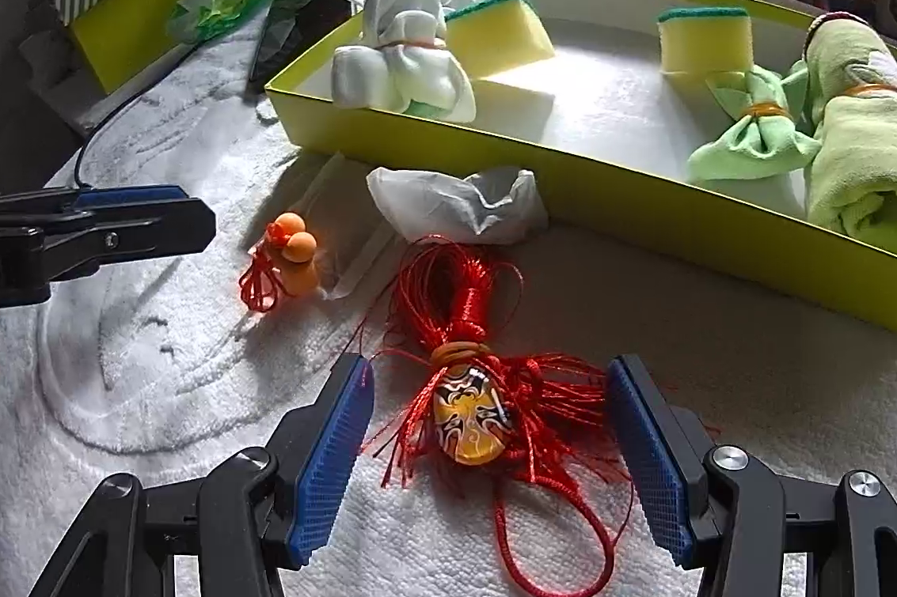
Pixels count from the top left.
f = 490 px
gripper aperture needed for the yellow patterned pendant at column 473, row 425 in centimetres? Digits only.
1.7
